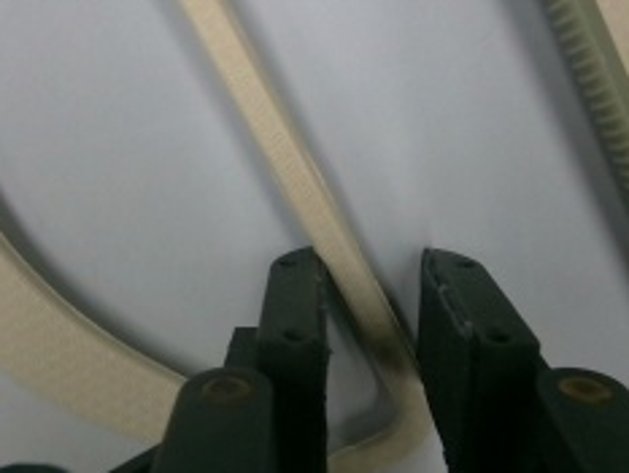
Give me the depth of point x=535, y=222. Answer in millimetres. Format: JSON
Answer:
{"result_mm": 103}
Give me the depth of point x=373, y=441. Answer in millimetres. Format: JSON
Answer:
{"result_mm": 97}
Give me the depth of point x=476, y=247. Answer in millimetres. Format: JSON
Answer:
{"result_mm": 104}
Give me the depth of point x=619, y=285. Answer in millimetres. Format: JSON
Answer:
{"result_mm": 105}
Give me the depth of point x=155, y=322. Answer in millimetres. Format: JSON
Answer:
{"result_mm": 105}
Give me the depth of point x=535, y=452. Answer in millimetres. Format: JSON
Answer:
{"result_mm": 65}
